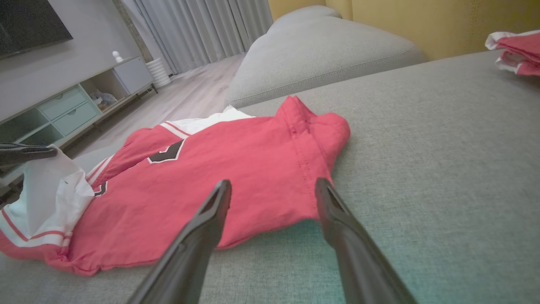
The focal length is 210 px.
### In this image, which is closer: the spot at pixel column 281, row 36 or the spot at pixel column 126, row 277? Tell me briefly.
Closer: the spot at pixel column 126, row 277

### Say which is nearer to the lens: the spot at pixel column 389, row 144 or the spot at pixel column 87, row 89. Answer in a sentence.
The spot at pixel column 389, row 144 is closest.

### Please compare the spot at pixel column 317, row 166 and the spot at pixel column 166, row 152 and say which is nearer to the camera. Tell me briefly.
Going with the spot at pixel column 317, row 166.

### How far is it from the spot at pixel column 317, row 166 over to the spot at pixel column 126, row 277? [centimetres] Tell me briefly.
16.9 cm or so.

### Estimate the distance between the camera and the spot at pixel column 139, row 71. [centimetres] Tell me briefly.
About 255.9 cm from the camera.

